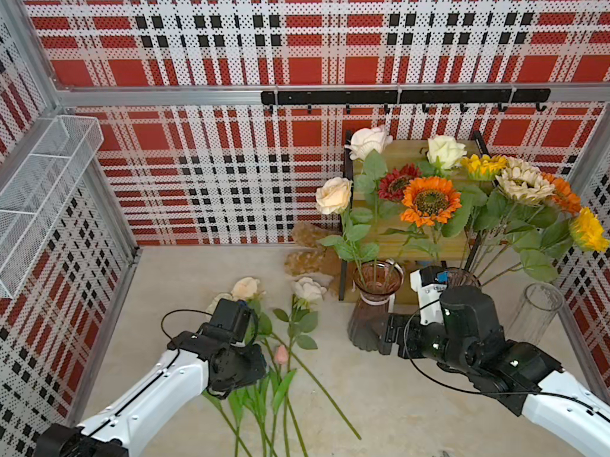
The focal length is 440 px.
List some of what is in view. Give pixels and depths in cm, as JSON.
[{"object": "red gerbera flower", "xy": [391, 183], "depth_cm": 79.0}, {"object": "pale pink rose flower", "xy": [369, 143], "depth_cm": 79.6}, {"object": "large cream sunflower", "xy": [521, 178], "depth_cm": 75.6}, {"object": "white rose flower", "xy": [445, 152], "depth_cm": 80.1}, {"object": "black hook rail", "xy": [300, 97], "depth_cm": 90.2}]
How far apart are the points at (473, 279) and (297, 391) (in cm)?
44.4
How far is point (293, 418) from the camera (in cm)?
92.0
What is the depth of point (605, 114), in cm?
96.6
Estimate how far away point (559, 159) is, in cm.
106.9
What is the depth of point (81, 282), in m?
1.05
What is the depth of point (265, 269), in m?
1.22
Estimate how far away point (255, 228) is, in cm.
126.6
